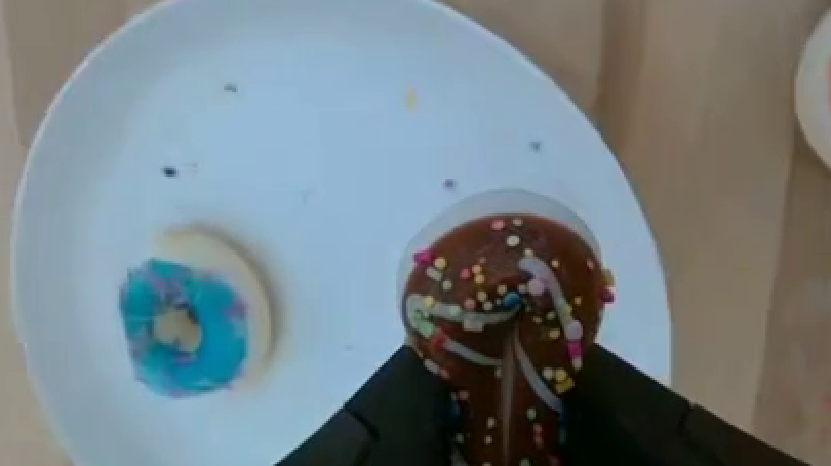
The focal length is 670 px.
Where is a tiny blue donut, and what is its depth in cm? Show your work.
Position in the image: (181, 308)
Edge pixels: (172, 261), (202, 393)
Size in pixels = √((202 − 172)² + (393 − 261)²) = 135 px
Physical size ≈ 3.9 cm
Depth = focal length × physical size ÷ size in pixels = 670 × 3.9 ÷ 135 = 19.4 cm
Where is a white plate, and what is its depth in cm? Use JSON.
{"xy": [304, 87], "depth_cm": 18.3}
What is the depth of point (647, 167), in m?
0.170
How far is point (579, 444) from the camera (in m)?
0.083
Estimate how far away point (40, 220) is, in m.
0.201
